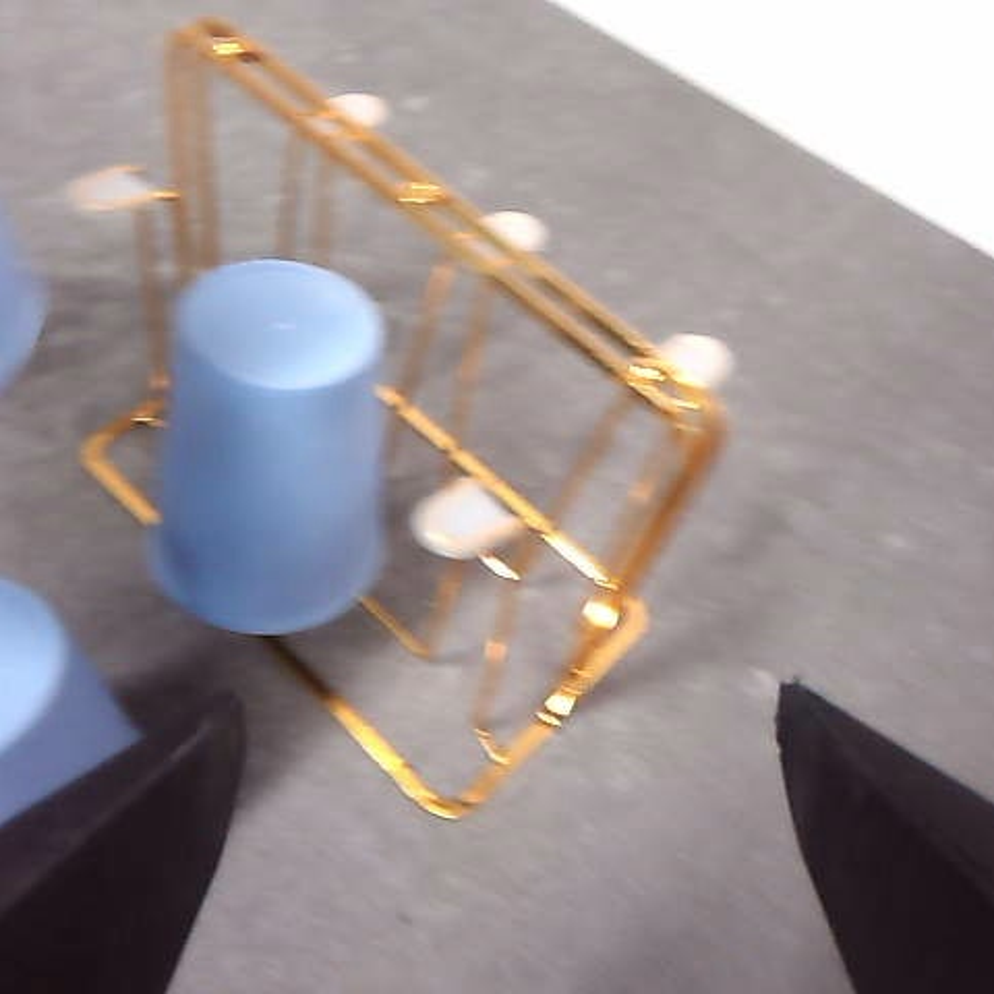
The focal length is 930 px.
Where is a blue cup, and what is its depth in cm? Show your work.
Location: (268, 547)
Edges: (266, 259), (266, 632)
Apparent size = 632 − 259 = 373 px
Physical size ≈ 12.4 cm
Depth = focal length × physical size / apparent size = 930 × 12.4 / 373 = 30.9 cm
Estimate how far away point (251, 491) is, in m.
0.281
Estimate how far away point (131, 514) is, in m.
0.393
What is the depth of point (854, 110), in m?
0.650
